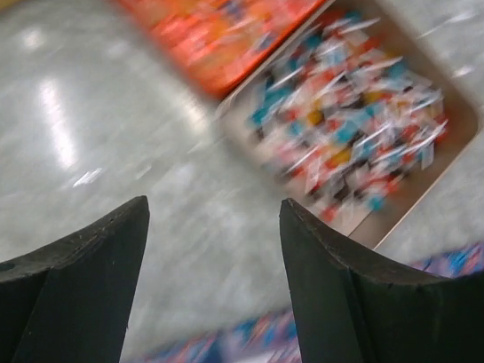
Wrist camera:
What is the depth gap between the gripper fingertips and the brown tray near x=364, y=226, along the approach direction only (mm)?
98
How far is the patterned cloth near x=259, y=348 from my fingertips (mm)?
253
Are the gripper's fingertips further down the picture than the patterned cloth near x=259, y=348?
no
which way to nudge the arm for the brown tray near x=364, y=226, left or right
right
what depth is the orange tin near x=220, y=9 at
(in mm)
343
